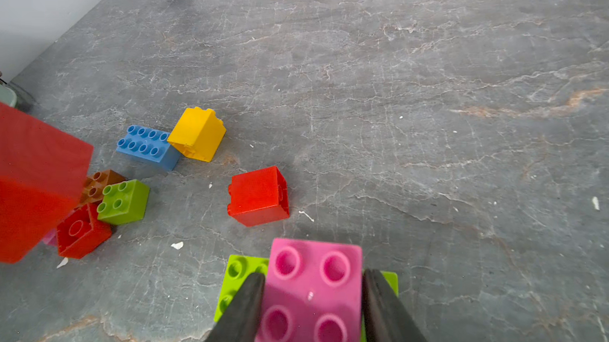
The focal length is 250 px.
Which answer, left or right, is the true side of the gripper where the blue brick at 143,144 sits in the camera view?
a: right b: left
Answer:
b
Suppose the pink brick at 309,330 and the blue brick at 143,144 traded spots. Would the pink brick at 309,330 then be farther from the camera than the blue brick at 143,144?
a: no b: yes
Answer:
b
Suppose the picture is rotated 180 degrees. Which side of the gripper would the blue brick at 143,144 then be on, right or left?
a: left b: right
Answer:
b
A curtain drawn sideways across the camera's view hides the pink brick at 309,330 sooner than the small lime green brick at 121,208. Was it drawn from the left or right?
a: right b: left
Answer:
a
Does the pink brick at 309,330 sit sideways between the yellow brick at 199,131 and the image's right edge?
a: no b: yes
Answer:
b
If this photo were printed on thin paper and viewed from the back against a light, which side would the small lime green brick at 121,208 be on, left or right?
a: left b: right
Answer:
b
